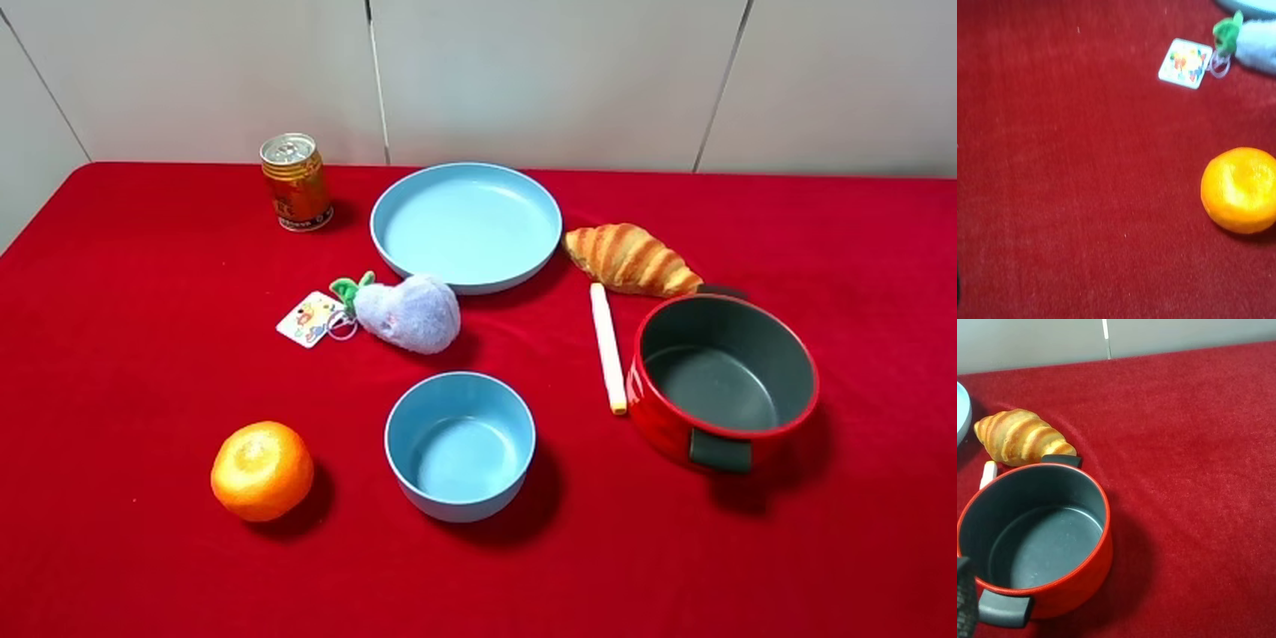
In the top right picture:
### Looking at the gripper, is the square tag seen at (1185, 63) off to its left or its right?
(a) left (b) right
b

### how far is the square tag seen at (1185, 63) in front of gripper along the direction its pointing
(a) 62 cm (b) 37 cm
b

